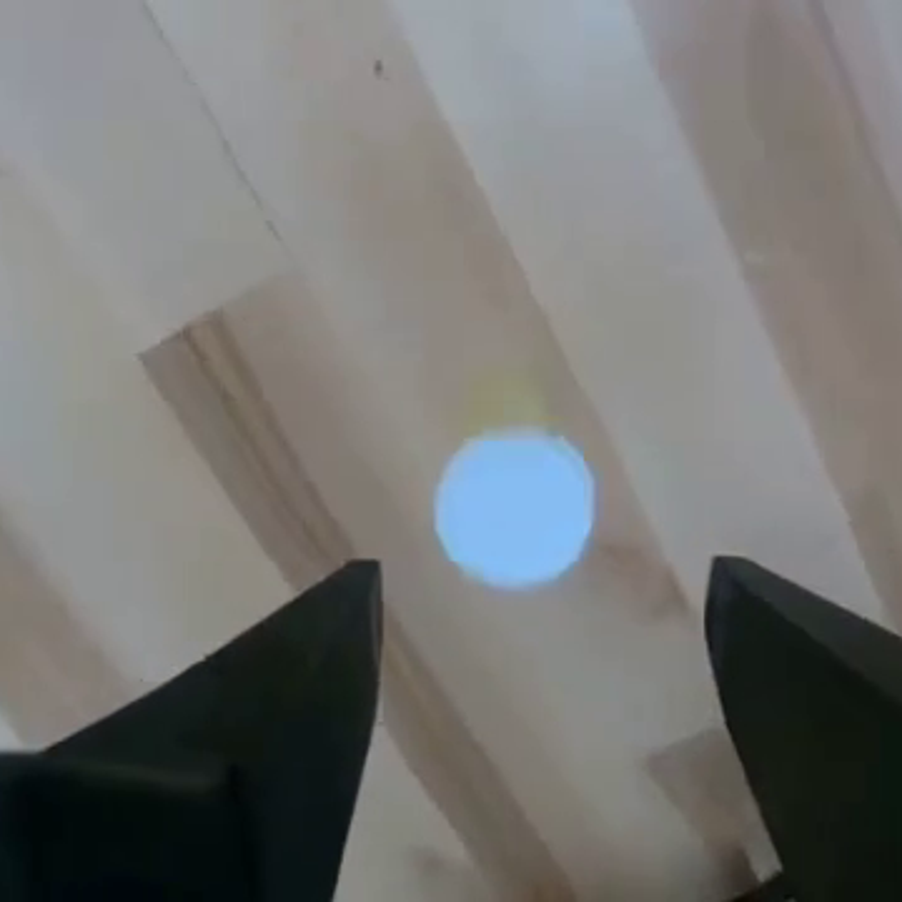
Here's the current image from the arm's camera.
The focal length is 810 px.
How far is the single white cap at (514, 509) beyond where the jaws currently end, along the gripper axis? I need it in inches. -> 0.9 in.
